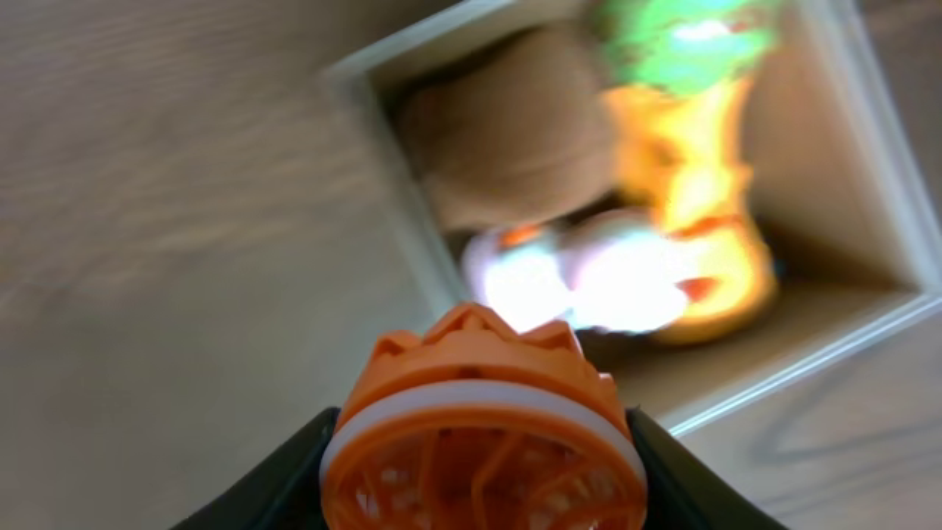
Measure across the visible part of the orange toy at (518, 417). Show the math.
Actual size ~ 4.5 cm
Endpoints: (340, 417), (624, 417)
Size in pixels = 624 - 340 = 284 px
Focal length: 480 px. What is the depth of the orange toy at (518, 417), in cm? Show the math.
Depth = focal length * actual size / size in pixels = 480 * 4.5 / 284 = 7.6 cm
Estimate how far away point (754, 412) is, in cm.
30.1
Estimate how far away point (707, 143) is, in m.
0.22
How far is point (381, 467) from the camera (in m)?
0.07
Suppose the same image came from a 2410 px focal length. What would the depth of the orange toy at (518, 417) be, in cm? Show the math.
Depth = focal length * actual size / size in pixels = 2410 * 4.5 / 284 = 38.2 cm
